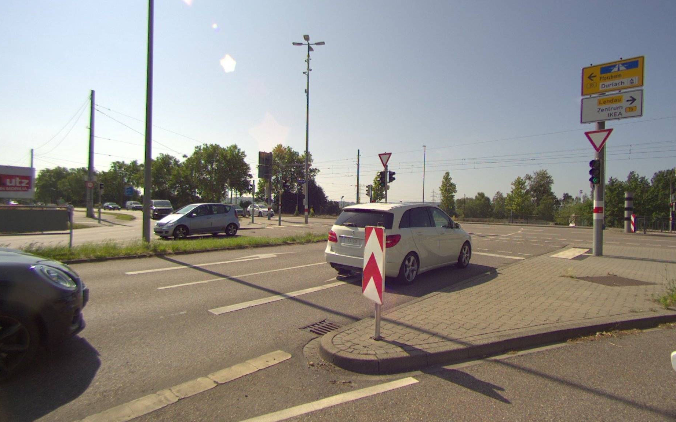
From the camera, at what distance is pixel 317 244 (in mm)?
12571

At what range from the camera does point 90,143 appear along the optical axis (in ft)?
115

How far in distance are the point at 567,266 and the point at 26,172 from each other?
2584 inches

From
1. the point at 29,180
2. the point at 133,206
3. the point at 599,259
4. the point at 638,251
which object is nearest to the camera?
the point at 599,259

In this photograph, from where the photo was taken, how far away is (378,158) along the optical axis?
62.3 ft

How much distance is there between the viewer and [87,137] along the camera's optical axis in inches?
1377

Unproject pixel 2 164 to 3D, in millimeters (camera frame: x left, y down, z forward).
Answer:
(45668, -6121, 49172)

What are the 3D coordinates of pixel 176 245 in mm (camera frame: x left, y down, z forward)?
(4508, 930, 10059)

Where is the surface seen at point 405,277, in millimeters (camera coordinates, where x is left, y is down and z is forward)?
(-1289, 1211, 6863)

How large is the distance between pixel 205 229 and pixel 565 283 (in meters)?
14.7

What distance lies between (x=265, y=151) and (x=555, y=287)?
30.7 meters

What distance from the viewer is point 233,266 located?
26.6 feet

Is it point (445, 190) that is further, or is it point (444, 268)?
point (445, 190)

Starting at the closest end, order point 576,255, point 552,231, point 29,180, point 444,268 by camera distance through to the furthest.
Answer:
point 444,268, point 576,255, point 552,231, point 29,180

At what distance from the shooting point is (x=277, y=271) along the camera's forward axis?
25.2ft

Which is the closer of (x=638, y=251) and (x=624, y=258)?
(x=624, y=258)

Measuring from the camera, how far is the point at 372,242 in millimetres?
4002

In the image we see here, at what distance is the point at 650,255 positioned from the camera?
1173 centimetres

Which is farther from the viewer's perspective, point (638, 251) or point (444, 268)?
point (638, 251)

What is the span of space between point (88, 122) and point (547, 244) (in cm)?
3962

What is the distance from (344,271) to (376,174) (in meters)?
60.0

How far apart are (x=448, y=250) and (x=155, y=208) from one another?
34.2 m

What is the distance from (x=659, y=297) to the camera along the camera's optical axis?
5.37 metres
